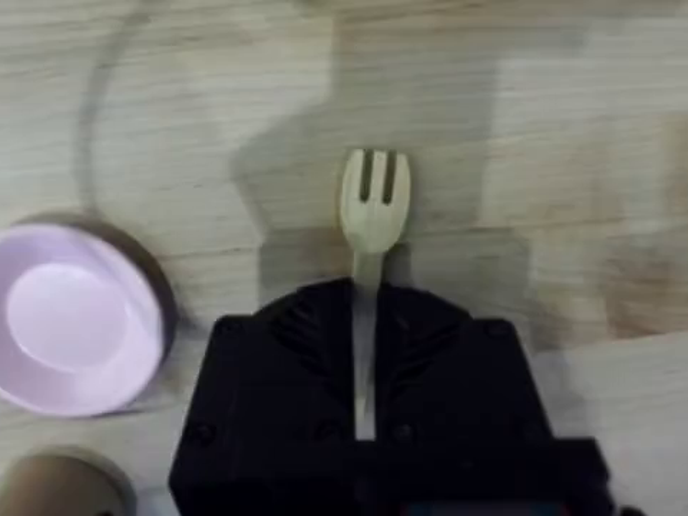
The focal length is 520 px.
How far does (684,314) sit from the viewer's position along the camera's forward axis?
0.696ft

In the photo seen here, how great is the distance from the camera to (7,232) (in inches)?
7.42

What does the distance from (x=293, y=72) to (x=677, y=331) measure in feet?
0.611

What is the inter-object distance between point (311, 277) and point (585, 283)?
109mm

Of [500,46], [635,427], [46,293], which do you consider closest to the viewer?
[500,46]

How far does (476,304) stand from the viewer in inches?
8.26

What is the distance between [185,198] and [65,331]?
7.0cm

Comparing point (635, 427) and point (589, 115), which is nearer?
point (589, 115)

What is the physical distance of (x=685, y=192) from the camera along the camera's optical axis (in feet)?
0.644

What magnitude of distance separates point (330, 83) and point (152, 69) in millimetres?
61

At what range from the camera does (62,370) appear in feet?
0.685

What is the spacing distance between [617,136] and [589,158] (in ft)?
0.040

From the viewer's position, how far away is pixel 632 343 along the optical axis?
0.708 feet

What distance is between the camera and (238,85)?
0.183 meters

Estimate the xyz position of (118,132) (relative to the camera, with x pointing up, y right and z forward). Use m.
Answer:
(0.045, -0.080, 0.188)

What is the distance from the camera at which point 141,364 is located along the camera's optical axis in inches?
8.00

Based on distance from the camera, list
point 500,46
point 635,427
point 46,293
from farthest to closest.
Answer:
point 635,427 → point 46,293 → point 500,46

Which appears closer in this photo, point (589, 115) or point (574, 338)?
point (589, 115)

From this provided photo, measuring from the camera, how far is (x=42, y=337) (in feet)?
0.671

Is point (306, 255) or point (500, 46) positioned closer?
point (500, 46)

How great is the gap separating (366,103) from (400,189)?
0.033 meters

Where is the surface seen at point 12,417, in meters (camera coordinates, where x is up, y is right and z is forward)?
(-0.067, -0.138, 0.224)

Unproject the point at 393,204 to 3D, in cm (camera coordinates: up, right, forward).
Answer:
(2.0, 1.8, 19.3)
